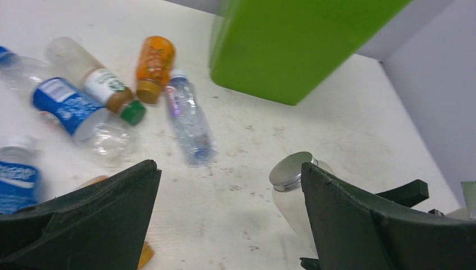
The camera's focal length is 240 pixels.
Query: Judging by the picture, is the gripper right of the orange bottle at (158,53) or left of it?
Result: right
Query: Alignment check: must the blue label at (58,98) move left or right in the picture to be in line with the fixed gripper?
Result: right
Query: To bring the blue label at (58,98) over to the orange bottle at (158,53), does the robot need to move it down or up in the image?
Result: up
